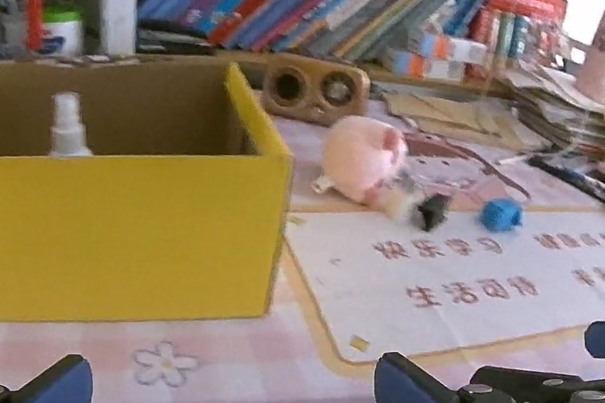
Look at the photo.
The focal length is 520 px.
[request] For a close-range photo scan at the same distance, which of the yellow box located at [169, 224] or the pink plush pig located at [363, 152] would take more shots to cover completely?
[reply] The yellow box
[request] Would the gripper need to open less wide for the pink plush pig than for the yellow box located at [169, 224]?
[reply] Yes
